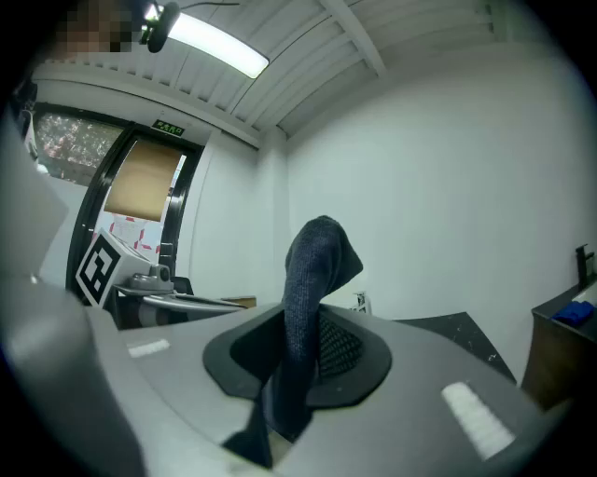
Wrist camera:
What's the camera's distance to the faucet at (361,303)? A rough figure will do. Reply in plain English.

From the lens, the faucet at (361,303) is about 633mm away.

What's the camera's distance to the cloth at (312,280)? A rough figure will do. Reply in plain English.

From the lens, the cloth at (312,280) is about 98mm away.

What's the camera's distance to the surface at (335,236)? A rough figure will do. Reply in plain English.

From the lens, the surface at (335,236) is about 110mm away.

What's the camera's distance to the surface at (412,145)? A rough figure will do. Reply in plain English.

From the lens, the surface at (412,145) is about 618mm away.

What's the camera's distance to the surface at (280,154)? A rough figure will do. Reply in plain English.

From the lens, the surface at (280,154) is about 1383mm away.

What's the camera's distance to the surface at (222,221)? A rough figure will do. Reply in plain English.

From the lens, the surface at (222,221) is about 1079mm away.

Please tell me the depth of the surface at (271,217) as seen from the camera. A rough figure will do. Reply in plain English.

Along the camera's viewing axis, the surface at (271,217) is 1080mm out.

